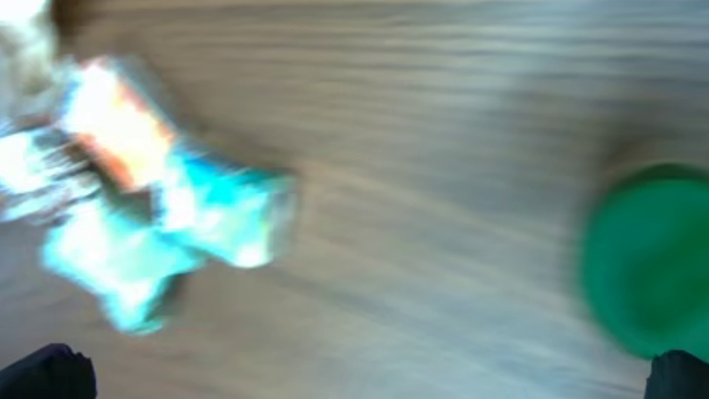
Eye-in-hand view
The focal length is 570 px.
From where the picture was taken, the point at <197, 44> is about 0.339 metres away.
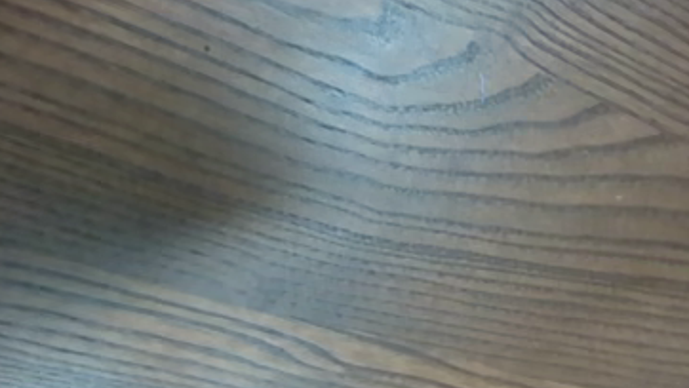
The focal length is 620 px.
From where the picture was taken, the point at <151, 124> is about 0.207 metres away.
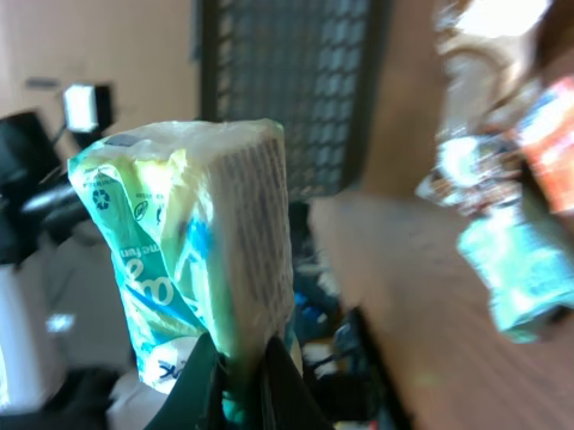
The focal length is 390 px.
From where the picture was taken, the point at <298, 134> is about 0.595 metres away.
